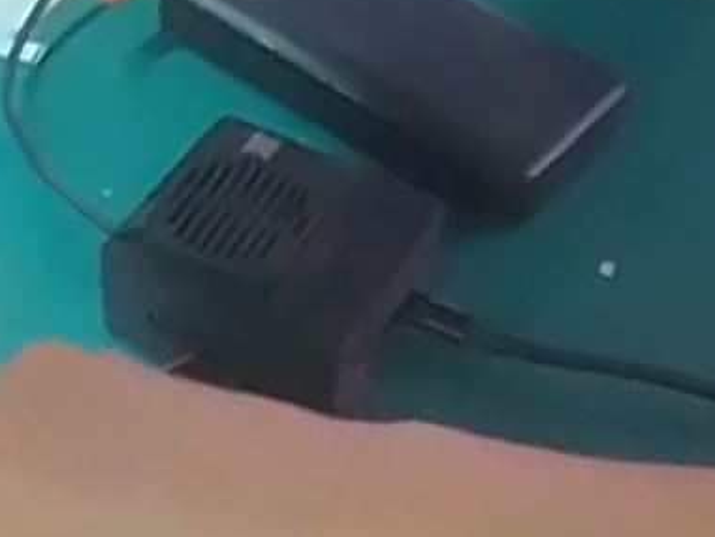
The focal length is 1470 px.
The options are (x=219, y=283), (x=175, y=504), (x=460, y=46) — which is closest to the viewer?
(x=175, y=504)

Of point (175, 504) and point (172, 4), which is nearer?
point (175, 504)

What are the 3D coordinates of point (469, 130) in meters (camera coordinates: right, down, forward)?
(0.036, -0.044, 0.469)

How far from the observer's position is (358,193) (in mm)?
442

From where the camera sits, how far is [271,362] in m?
0.40

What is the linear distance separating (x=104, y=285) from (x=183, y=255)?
3.5cm

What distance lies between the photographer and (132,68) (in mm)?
511

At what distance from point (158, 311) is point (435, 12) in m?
0.16

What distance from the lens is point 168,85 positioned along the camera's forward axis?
0.51 meters

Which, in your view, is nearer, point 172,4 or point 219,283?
point 219,283

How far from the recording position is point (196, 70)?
20.20 inches

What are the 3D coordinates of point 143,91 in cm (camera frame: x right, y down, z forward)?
(-7.4, -6.1, 50.5)

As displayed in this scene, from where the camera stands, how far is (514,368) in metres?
0.42

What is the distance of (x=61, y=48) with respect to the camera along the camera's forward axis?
502 mm

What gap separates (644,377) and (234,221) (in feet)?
0.41

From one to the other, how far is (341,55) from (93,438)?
0.23 metres

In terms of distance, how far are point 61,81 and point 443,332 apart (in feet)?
0.54

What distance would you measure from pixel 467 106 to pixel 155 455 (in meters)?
0.22

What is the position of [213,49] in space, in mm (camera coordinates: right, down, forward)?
(-50, -75, 504)

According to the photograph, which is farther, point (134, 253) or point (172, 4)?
point (172, 4)

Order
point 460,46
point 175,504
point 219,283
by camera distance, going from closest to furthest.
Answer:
1. point 175,504
2. point 219,283
3. point 460,46

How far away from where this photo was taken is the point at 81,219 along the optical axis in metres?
0.43

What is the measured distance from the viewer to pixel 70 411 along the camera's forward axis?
0.29 metres
